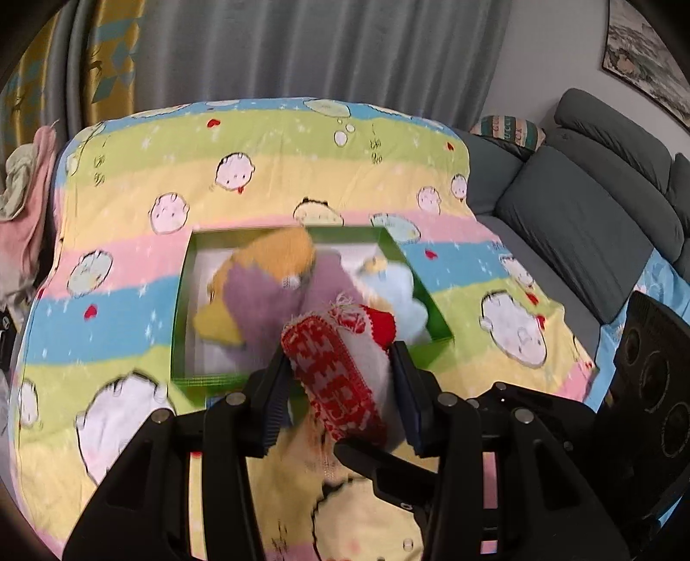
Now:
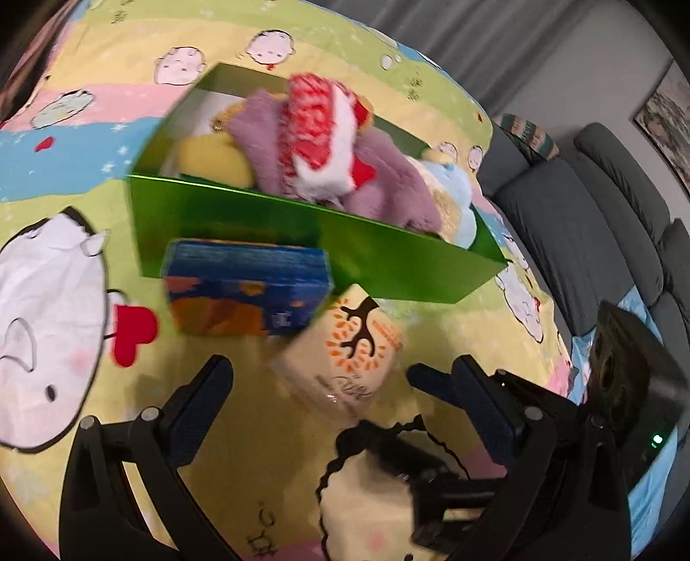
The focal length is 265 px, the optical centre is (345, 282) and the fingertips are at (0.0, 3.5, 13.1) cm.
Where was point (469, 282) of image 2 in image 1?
[428, 356]
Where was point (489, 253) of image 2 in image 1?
[439, 331]
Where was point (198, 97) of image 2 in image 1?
[190, 263]
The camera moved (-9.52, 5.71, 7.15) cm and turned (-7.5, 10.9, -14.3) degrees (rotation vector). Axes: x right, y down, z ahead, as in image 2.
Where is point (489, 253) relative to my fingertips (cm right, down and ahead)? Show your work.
Same point in image 1: (439, 331)
Lens distortion: too large to triangulate
Estimated depth ≈ 22.1 cm
Right of the camera ≈ 13.4 cm
Down from the camera ≈ -2.7 cm
From the fingertips = (right, down, depth) − fingertips = (13.4, -2.7, 22.1) − (0.0, 3.5, 13.1) = (13.4, -6.2, 9.0) cm
Between the fingers? no
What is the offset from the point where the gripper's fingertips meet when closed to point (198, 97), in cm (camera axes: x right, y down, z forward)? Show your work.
Same point in image 1: (190, 263)
Lens distortion: too large to triangulate
Estimated depth ≈ 14.3 cm
Right of the camera ≈ -11.4 cm
Down from the camera ≈ -14.3 cm
From the fingertips = (right, down, depth) − fingertips = (-11.4, -14.3, 14.3) − (0.0, 3.5, 13.1) = (-11.4, -17.8, 1.2) cm
Between the fingers? no
